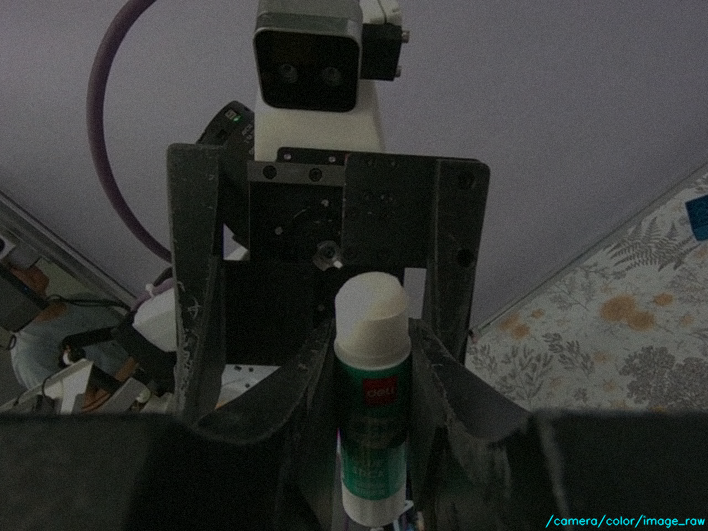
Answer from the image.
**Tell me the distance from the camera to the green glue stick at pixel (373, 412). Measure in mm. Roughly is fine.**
118 mm.

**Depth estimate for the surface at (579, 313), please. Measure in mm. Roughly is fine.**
648 mm.

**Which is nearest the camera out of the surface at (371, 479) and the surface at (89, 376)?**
The surface at (371, 479).

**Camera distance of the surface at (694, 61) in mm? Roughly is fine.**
695 mm.

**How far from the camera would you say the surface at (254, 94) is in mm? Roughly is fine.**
668 mm.

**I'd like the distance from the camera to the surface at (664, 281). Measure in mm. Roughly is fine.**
590 mm.

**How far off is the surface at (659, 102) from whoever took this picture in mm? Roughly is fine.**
717 mm.

